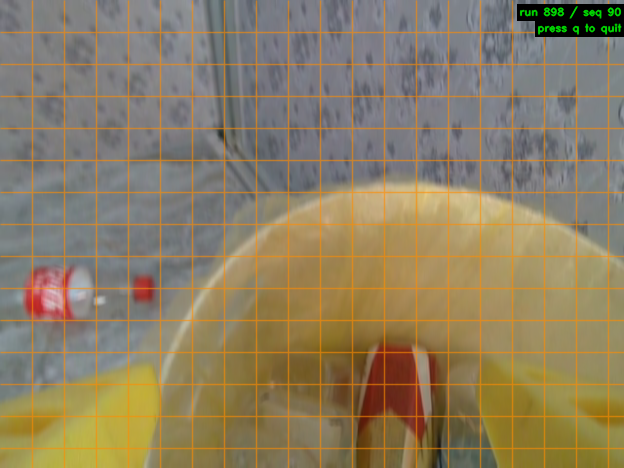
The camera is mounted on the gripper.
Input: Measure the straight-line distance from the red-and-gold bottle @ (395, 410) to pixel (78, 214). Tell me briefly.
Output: roughly 505 millimetres
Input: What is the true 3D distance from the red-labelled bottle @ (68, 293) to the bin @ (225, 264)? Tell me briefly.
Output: Looks like 333 millimetres.
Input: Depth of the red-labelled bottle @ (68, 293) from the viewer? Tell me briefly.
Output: Roughly 417 millimetres.
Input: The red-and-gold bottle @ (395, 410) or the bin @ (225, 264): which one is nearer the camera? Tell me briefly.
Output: Closer: the bin
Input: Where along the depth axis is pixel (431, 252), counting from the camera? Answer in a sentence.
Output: I'd say 262 millimetres.
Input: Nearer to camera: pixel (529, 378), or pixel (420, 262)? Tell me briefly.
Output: Pixel (529, 378), I think.
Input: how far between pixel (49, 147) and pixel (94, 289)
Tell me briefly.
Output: approx 249 millimetres
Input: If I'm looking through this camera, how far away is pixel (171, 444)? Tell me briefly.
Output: 149 millimetres or so.
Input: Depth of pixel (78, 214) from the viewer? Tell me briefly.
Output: Roughly 550 millimetres.
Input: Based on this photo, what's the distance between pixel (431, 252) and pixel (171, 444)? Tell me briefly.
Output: Roughly 192 millimetres in a straight line.
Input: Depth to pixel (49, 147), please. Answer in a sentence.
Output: I'd estimate 569 millimetres.
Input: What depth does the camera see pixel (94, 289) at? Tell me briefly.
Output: About 484 millimetres.
